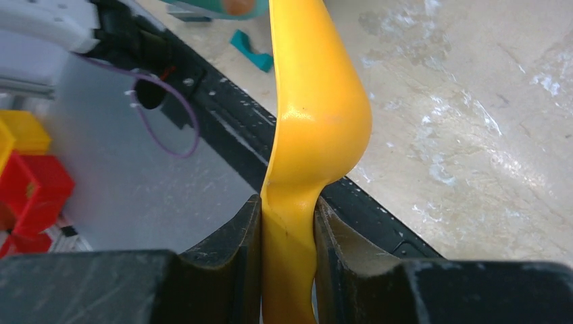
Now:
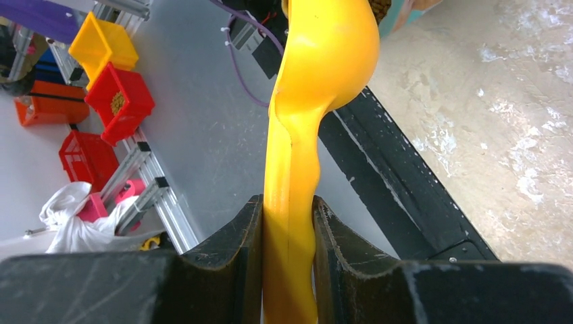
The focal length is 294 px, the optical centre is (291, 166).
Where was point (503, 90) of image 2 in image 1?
[389, 89]
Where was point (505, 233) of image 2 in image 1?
[436, 224]
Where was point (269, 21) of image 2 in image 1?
[169, 76]
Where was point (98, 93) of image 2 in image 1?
[8, 185]
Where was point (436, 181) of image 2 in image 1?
[358, 190]
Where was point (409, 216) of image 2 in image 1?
hidden
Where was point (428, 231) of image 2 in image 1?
hidden
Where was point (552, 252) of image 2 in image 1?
[481, 231]
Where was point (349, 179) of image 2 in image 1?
hidden
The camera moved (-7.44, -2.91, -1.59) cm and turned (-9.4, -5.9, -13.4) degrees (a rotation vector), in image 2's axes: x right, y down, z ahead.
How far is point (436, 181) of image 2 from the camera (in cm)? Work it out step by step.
Same point in image 1: (358, 190)
Lens distortion: small
Corrected for the turn = (358, 190) rotated by (9.4, 5.9, 13.4) degrees = (388, 161)
Shift in x = 388 - 436 = -48 px
Pixels from centre = 388 - 291 = 97 px
Depth = (focal length * move right - pixels from centre * move ahead) / shift = (294 * (-7.44) - 97 * (-1.59)) / (-48) = (-2187.36 - (-154.23)) / (-48) = -2033.13 / (-48) = 42.4 cm
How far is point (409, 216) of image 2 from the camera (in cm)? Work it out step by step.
Same point in image 1: hidden, so can't triangulate
Estimated depth ~ 43.9 cm
